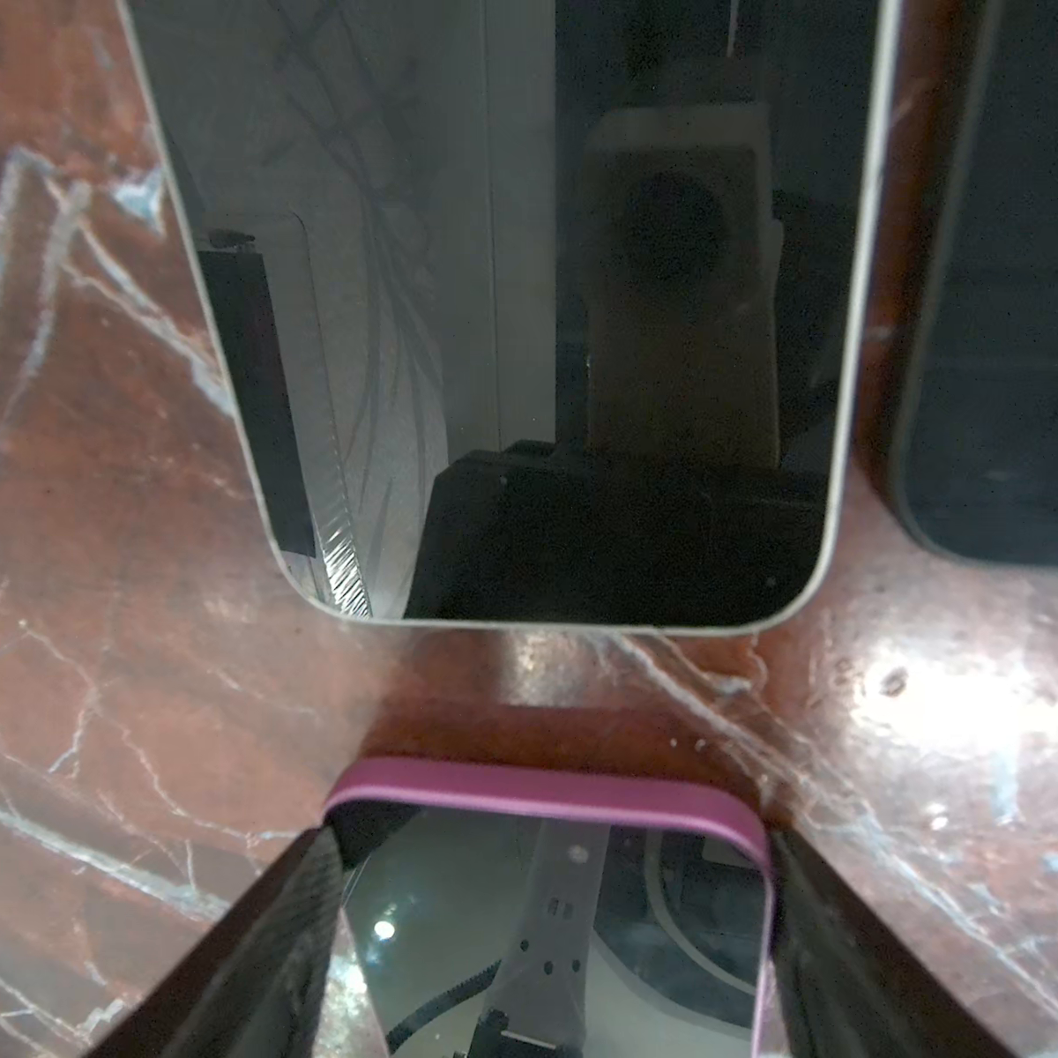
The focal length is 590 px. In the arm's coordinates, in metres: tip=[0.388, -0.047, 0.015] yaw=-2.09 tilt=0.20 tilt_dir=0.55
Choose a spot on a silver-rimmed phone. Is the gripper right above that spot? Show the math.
Silver-rimmed phone: pixel (533, 274)
Going straight down, the gripper lands at: (547, 870)
Gap right in the picture: about 0.000 m
Gap up in the picture: about 0.083 m
Picture right, in the arm's axes = (cos(yaw), sin(yaw)) = (cos(-2.09), sin(-2.09)) = (-0.496, -0.868)
Picture up, in the arm's axes = (-sin(yaw), cos(yaw)) = (0.868, -0.496)
Move = gap right * picture right + gap up * picture up = 0.000 * (-0.496, -0.868) + 0.083 * (0.868, -0.496) = (0.072, -0.041) m
Target = tip + move = (0.388, -0.047) + (0.072, -0.041) = (0.460, -0.088) m
Distance to move = sqrt(0.072^2 + (-0.041)^2) = 0.083 m
Lined up (within 0.02 m)? 0.083 >= 0.02, so no
